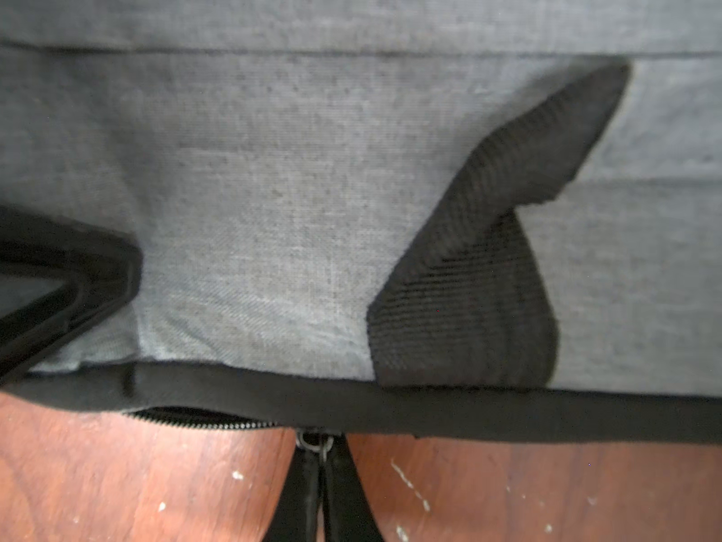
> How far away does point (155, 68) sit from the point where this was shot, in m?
about 0.066 m
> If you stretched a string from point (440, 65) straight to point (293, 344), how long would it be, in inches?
about 2.9 in
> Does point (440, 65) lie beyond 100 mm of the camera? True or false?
false
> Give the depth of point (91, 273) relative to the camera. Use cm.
about 6.5 cm
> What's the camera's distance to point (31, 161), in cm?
about 6.5 cm
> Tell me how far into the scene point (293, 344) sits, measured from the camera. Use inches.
about 3.3 in
